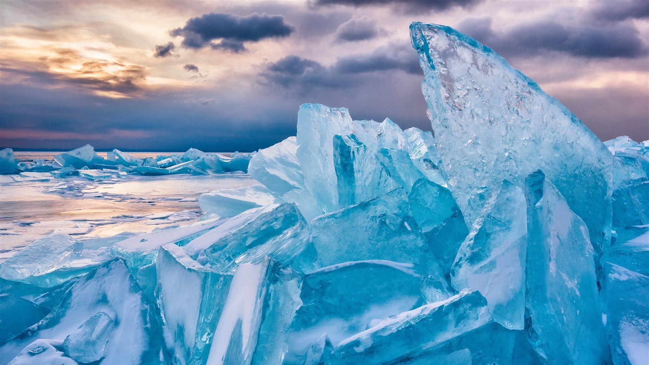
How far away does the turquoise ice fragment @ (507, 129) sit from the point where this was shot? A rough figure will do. Roughly 190 cm from the viewpoint.
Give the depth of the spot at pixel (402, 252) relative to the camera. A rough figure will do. Approximately 189 cm.
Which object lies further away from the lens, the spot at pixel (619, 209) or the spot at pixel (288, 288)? The spot at pixel (619, 209).
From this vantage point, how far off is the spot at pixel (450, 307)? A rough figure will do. That's 139 cm.
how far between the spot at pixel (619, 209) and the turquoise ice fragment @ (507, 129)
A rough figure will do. Approximately 84 cm.
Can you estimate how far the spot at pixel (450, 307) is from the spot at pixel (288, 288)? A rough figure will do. 54 cm or so.
